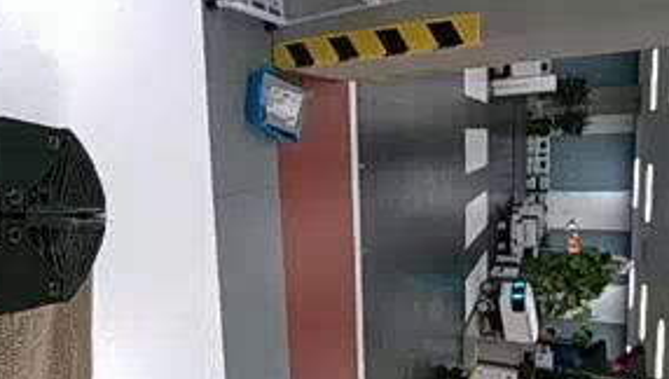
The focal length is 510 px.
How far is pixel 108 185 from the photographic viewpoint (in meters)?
0.316

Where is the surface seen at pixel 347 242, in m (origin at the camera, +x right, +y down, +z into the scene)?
(0.066, 0.303, 2.918)

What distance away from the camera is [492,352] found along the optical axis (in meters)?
6.442

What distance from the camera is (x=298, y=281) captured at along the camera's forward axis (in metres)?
2.336

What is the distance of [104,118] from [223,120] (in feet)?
4.946

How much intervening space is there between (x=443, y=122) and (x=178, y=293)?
511.2cm

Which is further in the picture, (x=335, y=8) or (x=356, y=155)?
(x=356, y=155)

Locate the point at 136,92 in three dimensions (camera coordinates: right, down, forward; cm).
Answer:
(-13.6, -6.7, 33.9)

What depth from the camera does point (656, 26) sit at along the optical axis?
6.047 ft

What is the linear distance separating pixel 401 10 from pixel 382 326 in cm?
227.1

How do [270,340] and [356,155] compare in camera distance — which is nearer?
[270,340]

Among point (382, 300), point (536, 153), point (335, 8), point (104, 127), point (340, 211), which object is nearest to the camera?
point (104, 127)

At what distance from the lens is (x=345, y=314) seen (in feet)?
9.401

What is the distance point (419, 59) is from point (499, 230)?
7.823m

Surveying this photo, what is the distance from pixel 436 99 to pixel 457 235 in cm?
171.6

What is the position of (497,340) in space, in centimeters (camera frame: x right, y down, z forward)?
(200.0, 188.2, 646.9)

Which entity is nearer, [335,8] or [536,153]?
[335,8]

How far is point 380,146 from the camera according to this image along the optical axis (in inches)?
136.38

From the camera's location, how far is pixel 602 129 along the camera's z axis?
46.638ft

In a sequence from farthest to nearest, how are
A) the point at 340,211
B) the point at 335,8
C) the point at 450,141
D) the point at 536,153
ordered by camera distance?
the point at 536,153 > the point at 450,141 > the point at 340,211 > the point at 335,8

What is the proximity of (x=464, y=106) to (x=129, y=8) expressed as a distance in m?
6.340

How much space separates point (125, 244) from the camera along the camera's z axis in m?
0.327

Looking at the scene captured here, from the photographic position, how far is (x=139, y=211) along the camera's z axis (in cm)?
33.9
